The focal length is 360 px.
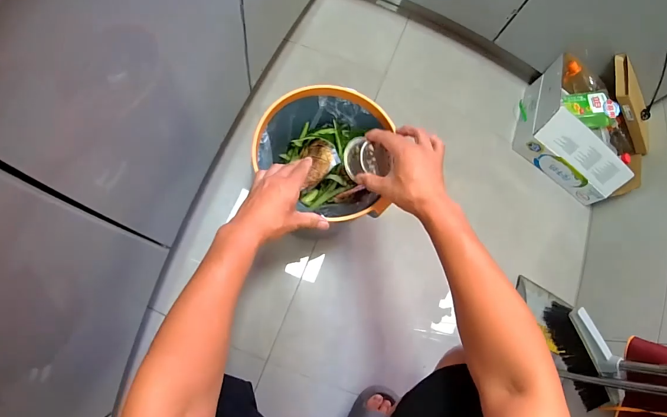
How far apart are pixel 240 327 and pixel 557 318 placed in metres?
0.721

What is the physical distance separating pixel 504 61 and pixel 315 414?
114.3 cm

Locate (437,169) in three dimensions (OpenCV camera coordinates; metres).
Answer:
(0.148, -0.057, 0.501)

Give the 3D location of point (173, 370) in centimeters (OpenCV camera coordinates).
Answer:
(-14.6, 14.6, 28.4)

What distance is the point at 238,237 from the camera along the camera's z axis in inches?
16.92

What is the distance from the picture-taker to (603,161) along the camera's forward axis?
80.7 cm

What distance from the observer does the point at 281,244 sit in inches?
32.21

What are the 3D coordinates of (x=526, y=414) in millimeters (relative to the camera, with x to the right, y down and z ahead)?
(187, 189, 268)

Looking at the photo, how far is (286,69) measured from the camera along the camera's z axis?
927 mm

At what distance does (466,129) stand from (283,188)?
69.5 centimetres

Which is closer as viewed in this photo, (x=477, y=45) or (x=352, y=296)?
(x=352, y=296)

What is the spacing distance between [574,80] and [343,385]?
3.385 ft

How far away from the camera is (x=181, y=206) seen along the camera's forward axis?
2.339 ft

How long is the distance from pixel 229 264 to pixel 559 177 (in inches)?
38.80

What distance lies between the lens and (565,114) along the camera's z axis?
30.33 inches

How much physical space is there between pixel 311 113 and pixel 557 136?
2.166ft

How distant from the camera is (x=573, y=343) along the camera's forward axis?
0.643m

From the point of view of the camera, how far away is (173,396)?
26.7cm

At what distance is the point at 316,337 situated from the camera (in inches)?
30.38
